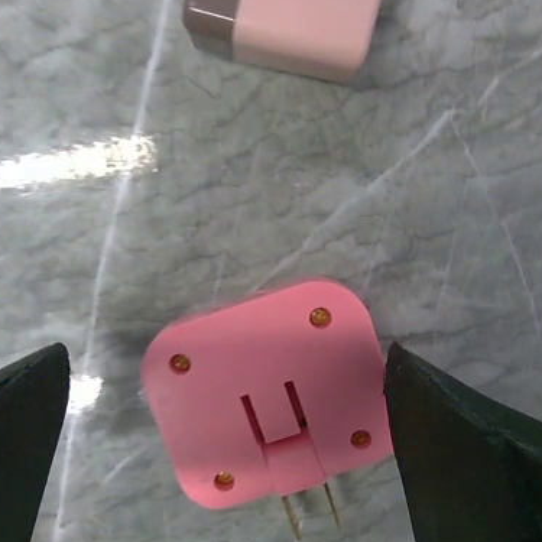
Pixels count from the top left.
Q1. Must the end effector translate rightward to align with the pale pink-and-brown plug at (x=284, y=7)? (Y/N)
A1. Y.

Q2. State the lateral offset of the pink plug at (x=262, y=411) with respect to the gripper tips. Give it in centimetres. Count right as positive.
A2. +1.0

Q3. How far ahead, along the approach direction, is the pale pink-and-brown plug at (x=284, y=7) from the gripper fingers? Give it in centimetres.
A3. 5.1

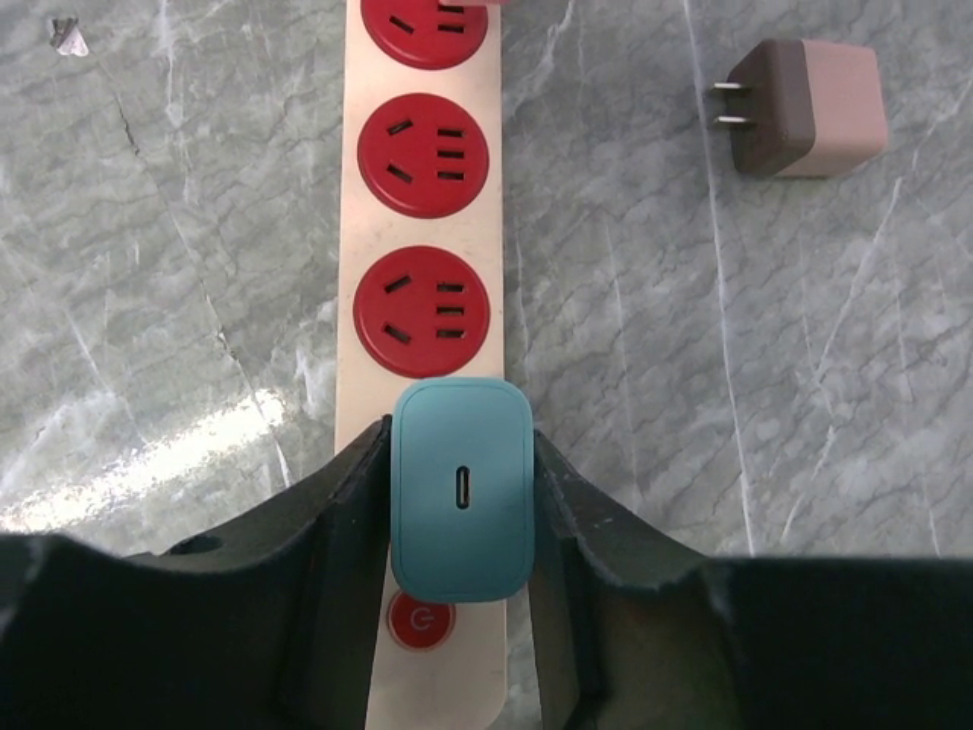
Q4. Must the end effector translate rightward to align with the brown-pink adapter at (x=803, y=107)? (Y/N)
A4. Y.

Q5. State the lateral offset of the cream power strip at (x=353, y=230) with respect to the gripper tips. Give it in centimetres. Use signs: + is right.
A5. -3.0

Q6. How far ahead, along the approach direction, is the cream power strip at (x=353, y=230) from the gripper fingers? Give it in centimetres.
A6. 5.0

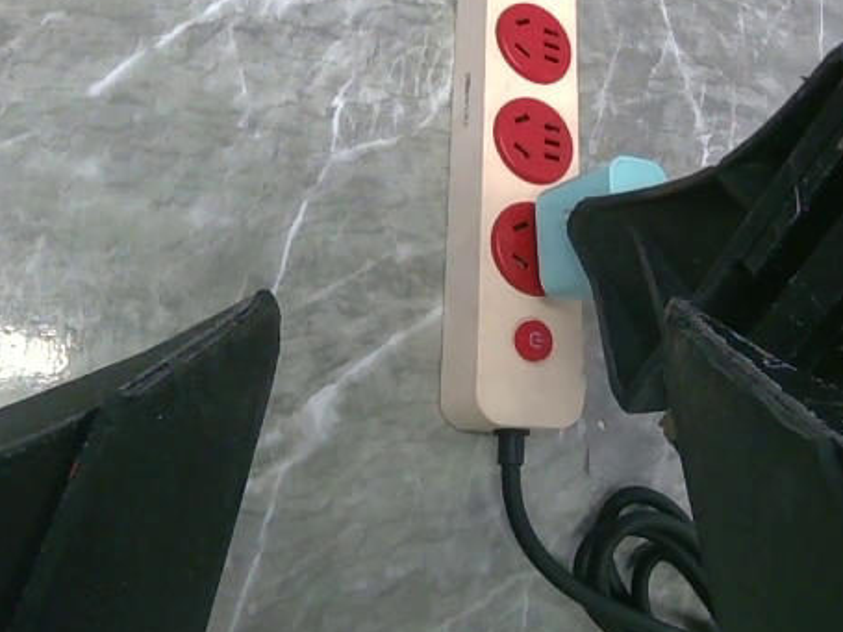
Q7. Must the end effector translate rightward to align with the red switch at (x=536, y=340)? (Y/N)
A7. Y.

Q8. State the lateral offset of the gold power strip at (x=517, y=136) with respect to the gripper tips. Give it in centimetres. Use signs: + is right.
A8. +1.2

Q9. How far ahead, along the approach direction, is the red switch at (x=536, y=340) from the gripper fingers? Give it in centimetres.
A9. 5.7

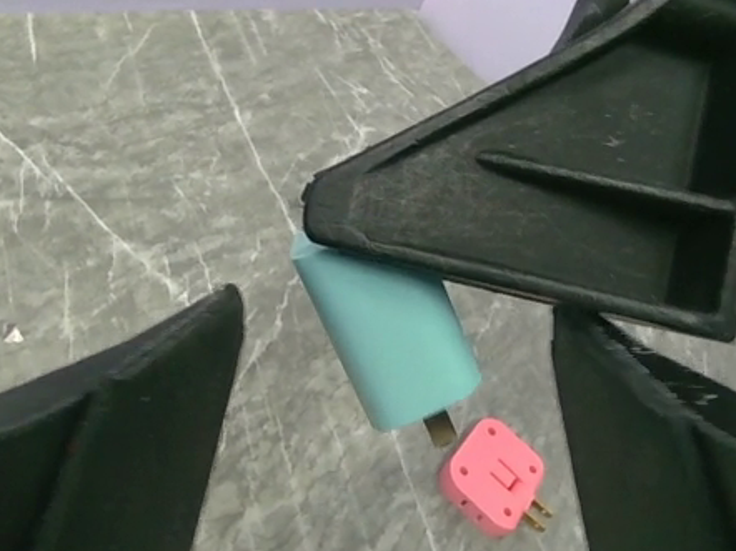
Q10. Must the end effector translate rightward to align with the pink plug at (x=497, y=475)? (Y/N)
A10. Y.

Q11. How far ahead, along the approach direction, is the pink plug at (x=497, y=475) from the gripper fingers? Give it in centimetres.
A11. 6.2

